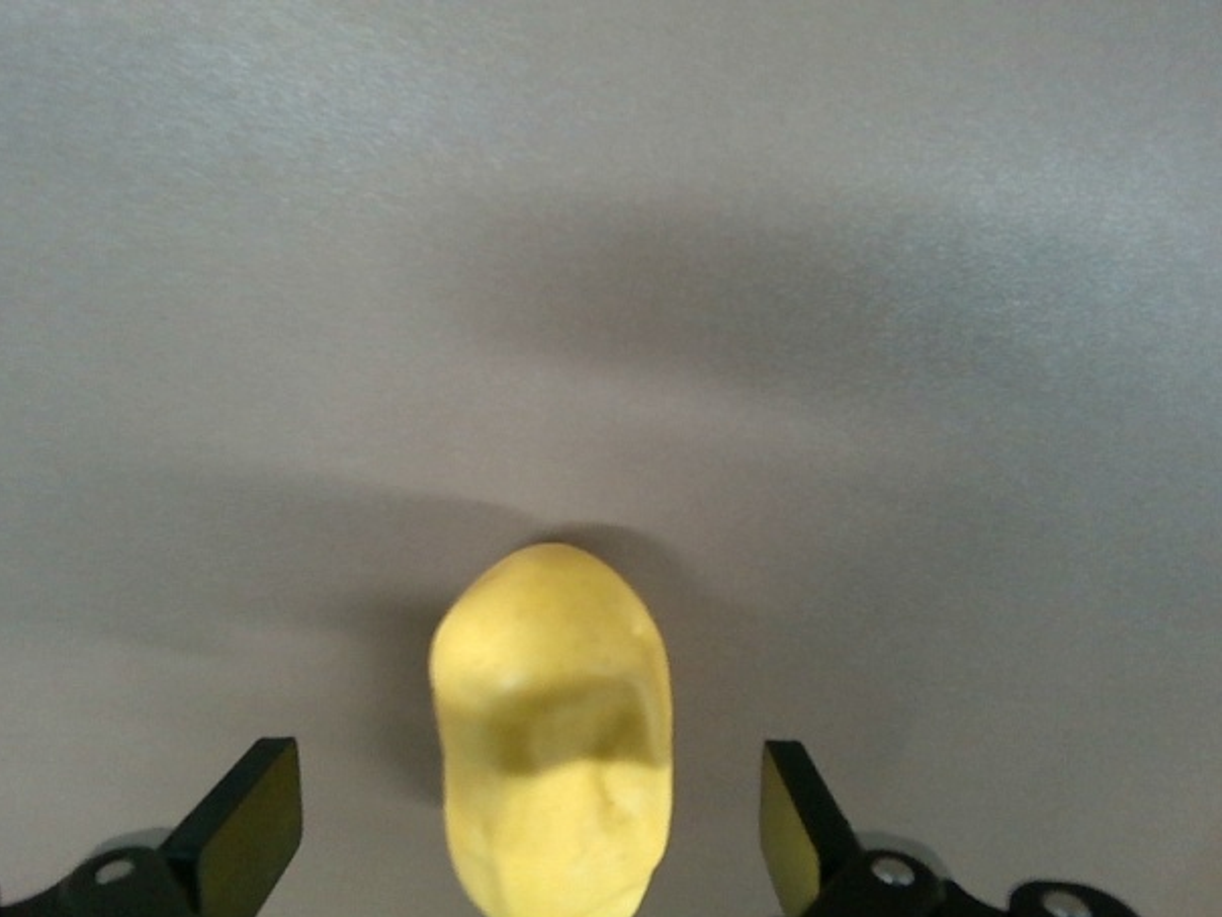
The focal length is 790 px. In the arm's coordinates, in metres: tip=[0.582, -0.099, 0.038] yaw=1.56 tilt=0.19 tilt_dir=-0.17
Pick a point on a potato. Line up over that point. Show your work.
Potato: at (549, 760)
Where the gripper would land: (531, 790)
Gap right in the picture ≈ 0.006 m
Gap up in the picture ≈ 0.021 m
Picture right, in the arm's axes = (cos(yaw), sin(yaw)) = (cos(1.56), sin(1.56)) = (0.011, 1.000)
Picture up, in the arm's axes = (-sin(yaw), cos(yaw)) = (-1.000, 0.011)
Move = gap right × picture right + gap up × picture up = 0.006 × (0.011, 1.000) + 0.021 × (-1.000, 0.011) = (-0.021, 0.006) m
Goal = tip + move = (0.582, -0.099) + (-0.021, 0.006) = (0.561, -0.093) m
Distance to move = √((-0.021)² + 0.006²) = 0.022 m
Lined up already (within 0.02 m)? 0.022 ≥ 0.02, so no
